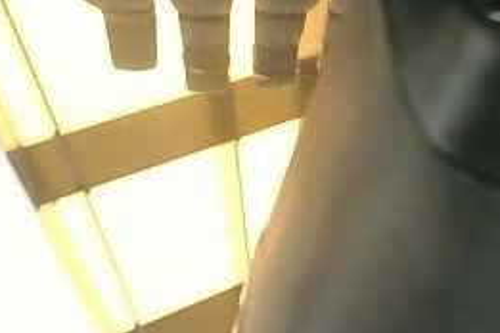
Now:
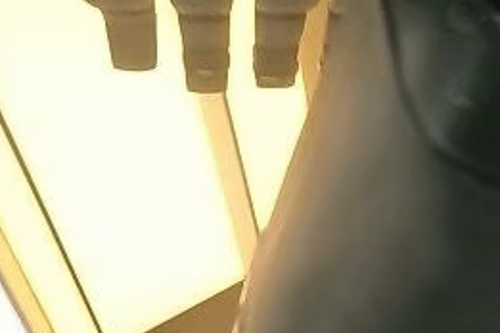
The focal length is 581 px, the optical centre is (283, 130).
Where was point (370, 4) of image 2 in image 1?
on the gripper
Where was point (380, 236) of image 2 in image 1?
on the gripper
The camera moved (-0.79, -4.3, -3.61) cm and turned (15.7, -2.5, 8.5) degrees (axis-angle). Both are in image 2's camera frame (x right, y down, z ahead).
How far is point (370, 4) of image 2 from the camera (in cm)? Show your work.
In image 1: it moves with the camera, so can't triangulate
Depth by eye ≈ 6.0 cm
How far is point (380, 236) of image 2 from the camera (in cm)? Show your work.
In image 1: it moves with the camera, so can't triangulate
Depth by eye ≈ 6.4 cm
